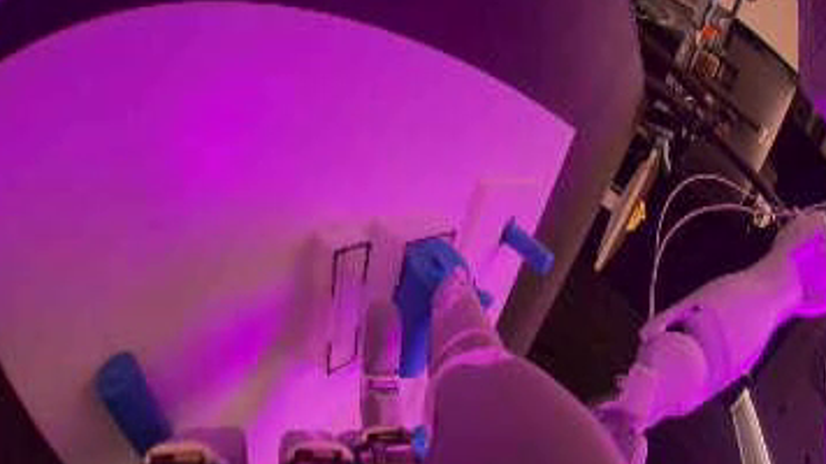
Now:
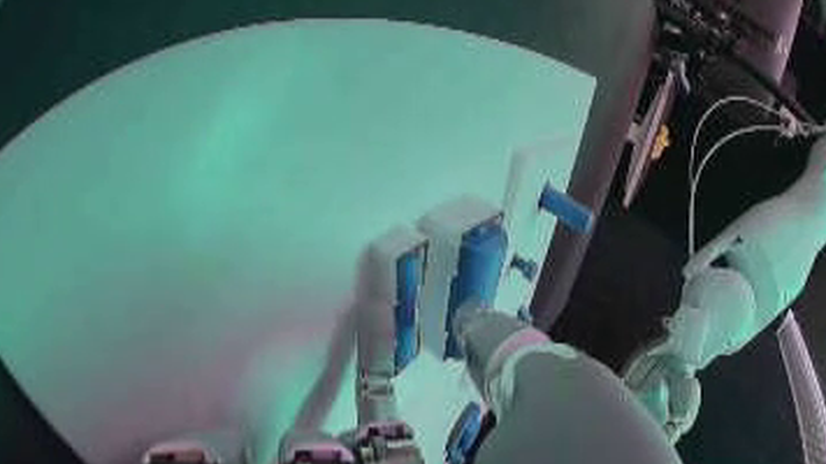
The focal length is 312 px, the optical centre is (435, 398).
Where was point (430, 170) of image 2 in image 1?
[385, 175]
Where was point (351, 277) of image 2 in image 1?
[291, 262]
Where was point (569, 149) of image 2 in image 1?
[539, 194]
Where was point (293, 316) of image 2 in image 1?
[227, 286]
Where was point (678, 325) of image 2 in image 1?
[630, 384]
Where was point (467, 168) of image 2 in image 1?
[426, 183]
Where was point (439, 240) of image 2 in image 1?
[384, 244]
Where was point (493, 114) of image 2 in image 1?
[458, 137]
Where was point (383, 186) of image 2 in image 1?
[334, 179]
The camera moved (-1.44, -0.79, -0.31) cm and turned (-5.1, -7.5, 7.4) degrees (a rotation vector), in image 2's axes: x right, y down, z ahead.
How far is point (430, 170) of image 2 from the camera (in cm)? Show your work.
Match in image 1: (385, 175)
Lens distortion: too large to triangulate
Depth by eye ≈ 12.0 cm
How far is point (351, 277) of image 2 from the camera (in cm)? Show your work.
Match in image 1: (291, 262)
Lens distortion: too large to triangulate
Depth by eye ≈ 11.5 cm
